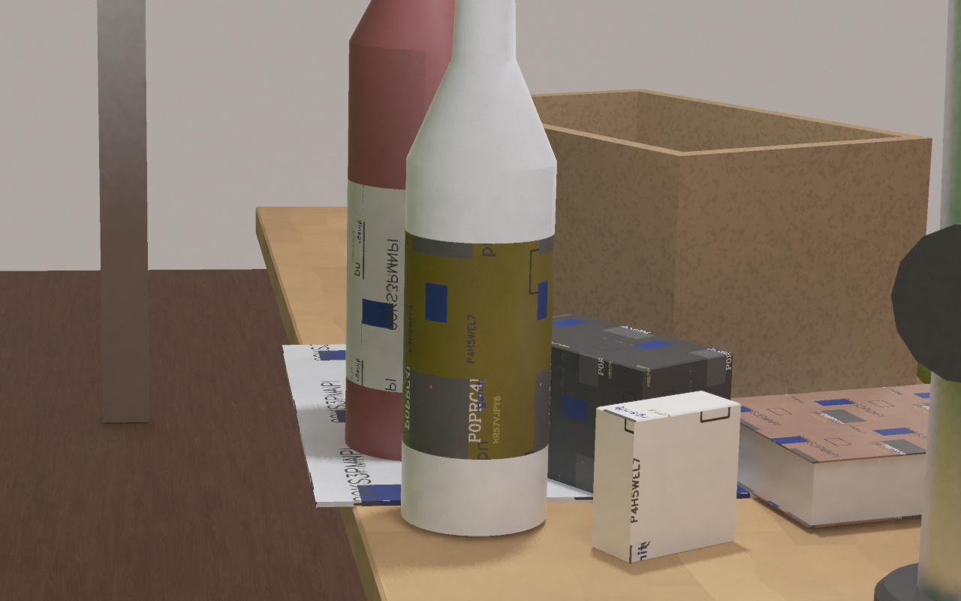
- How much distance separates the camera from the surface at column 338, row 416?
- The camera is 130.0 centimeters from the surface at column 338, row 416.
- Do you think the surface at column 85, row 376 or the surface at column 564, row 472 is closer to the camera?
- The surface at column 564, row 472, by the look of it.
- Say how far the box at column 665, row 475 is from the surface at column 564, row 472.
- Straight line: 12.6 centimeters.
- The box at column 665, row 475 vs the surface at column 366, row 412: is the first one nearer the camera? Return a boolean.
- True
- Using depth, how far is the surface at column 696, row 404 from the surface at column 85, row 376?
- They're about 365.8 centimeters apart.
